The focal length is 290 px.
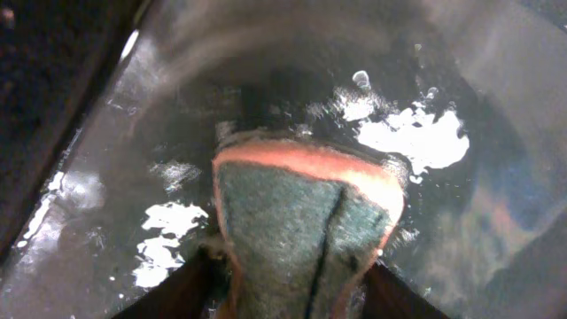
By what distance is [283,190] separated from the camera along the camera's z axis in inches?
2.81

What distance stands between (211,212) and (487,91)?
0.089m

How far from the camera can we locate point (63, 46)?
71 millimetres

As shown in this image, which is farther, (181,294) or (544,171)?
(544,171)

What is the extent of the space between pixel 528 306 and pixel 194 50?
0.446 ft

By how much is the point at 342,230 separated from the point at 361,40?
0.053 m

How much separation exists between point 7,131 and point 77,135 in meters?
0.016

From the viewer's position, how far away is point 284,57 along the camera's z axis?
79mm

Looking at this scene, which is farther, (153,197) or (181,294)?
(153,197)

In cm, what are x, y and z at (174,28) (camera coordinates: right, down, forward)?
(-3.1, -3.8, 8.1)

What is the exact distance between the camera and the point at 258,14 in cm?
8.1

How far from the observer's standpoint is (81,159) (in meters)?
0.089

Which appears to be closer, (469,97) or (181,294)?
(181,294)

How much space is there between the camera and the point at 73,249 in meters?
0.094

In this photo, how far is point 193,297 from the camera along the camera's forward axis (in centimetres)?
6.8

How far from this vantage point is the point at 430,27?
0.081 metres

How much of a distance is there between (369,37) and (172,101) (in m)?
0.060

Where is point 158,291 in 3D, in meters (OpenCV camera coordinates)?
(-0.028, 0.029, 0.064)

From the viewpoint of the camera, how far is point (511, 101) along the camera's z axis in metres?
0.083

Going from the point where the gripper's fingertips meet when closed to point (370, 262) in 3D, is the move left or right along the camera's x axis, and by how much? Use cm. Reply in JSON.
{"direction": "right", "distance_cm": 2.3}

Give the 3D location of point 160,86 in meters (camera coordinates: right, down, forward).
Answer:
(-0.037, -0.022, 0.084)

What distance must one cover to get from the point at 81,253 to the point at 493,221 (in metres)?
0.135

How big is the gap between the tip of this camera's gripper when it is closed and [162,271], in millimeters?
40

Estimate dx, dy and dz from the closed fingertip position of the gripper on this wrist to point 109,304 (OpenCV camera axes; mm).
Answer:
(-60, 16, 3)
